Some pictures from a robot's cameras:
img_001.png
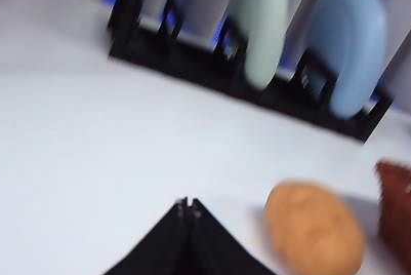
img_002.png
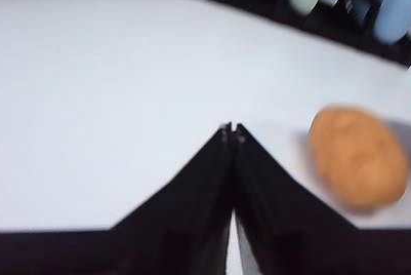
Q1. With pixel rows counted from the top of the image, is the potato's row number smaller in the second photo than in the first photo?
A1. yes

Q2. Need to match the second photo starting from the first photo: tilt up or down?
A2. down

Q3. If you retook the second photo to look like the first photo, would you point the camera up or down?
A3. up

